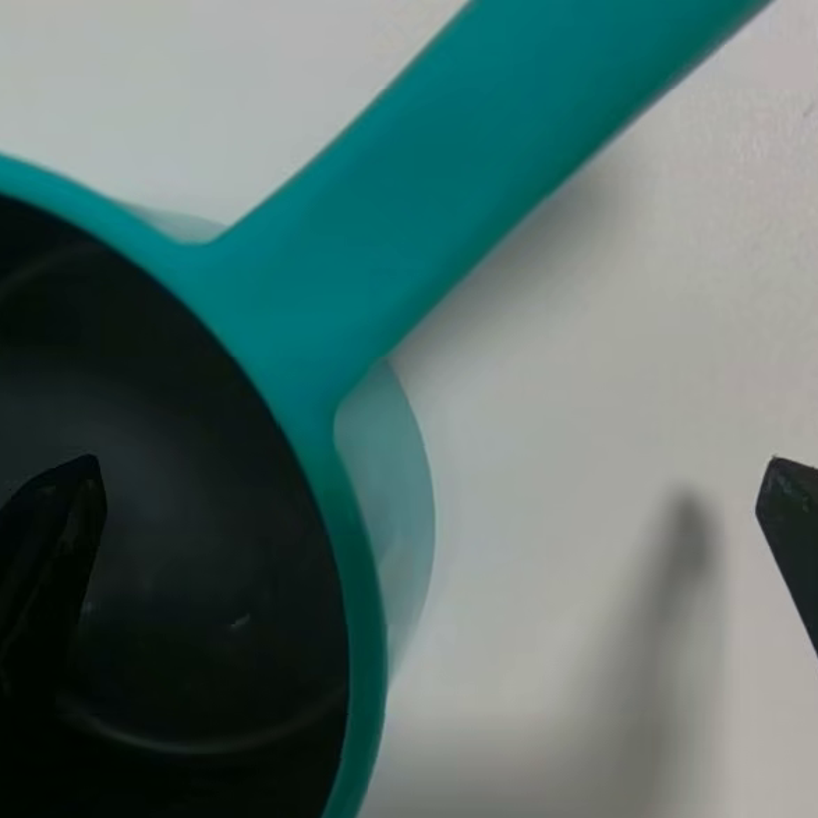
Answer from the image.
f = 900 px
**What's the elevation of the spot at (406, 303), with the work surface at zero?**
roughly 2.8 inches

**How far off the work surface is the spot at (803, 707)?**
roughly 0.0 inches

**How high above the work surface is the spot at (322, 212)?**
roughly 2.8 inches

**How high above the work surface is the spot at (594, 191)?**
roughly 0.0 inches

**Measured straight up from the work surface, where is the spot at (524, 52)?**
roughly 3.0 inches

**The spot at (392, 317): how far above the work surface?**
roughly 2.7 inches

